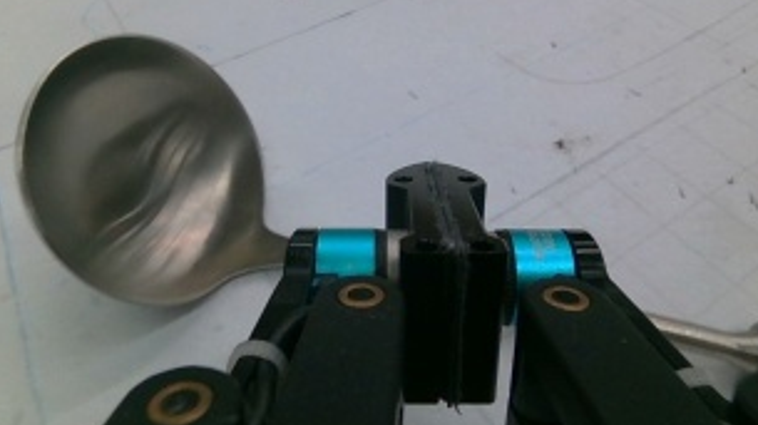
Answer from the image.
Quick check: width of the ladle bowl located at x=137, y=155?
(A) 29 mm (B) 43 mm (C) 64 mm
C

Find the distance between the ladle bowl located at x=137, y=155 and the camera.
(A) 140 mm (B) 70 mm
A

